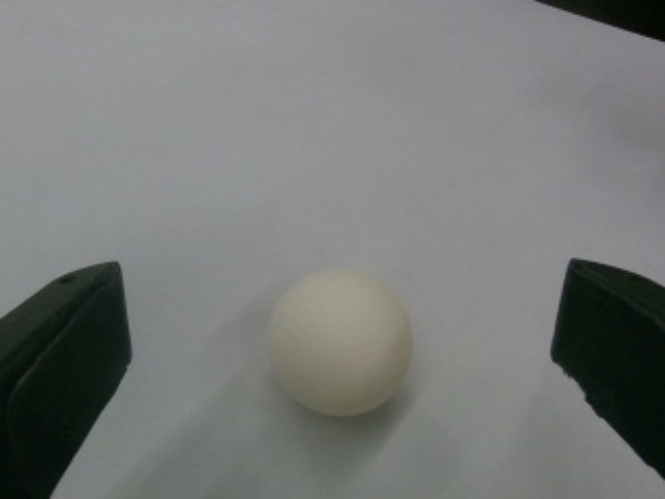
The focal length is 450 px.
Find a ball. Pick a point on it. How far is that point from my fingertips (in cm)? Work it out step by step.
Where the fingertips would meet: at (333, 279), depth: about 11.4 cm
Ball: at (343, 344), depth: about 11.1 cm
Ahead = object depth - fingertip depth = 11.1 - 11.4 = -0.3 cm
Right of the fingertips: about 0.2 cm
Down from the fingertips: about 1.6 cm
Straight-line distance = sqrt(ahead^2 + right^2 + down^2) = sqrt((-0.3)^2 + 0.2^2 + 1.6^2) = 1.6 cm
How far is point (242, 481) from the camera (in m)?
0.120
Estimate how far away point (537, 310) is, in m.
0.171
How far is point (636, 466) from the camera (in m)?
0.134
